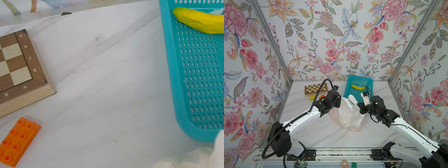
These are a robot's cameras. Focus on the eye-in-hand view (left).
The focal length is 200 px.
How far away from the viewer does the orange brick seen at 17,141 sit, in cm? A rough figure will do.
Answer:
34 centimetres from the camera.
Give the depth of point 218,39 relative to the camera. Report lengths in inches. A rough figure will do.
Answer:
Looks like 15 inches.
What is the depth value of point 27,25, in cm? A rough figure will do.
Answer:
Looks like 47 centimetres.
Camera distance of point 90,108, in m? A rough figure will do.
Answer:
Around 0.36 metres.
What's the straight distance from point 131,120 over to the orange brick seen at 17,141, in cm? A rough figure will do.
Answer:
Around 17 centimetres.
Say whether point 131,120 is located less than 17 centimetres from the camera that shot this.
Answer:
Nope.
